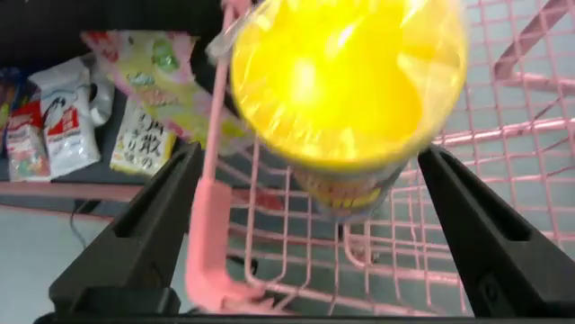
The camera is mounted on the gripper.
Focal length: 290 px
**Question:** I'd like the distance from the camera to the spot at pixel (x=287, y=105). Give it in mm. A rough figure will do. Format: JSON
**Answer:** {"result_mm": 83}

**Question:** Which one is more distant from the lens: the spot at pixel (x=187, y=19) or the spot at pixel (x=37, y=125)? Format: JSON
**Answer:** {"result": "spot at pixel (x=37, y=125)"}

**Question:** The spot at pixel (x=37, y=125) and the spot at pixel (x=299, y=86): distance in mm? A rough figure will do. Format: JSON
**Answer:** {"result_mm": 725}

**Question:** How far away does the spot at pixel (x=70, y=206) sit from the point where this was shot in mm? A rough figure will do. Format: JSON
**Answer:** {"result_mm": 1133}

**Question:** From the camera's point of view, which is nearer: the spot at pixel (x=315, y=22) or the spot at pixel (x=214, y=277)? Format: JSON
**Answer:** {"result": "spot at pixel (x=315, y=22)"}

